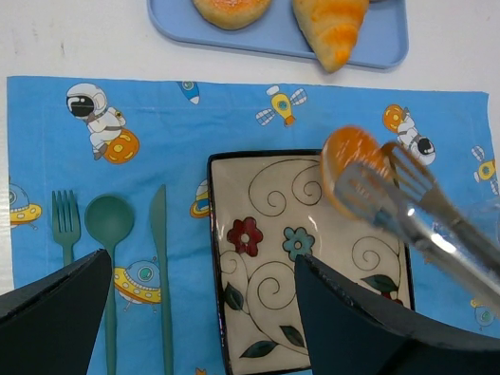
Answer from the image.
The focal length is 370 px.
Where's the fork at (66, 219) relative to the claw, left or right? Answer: left
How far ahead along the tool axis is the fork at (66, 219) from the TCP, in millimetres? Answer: roughly 121 mm
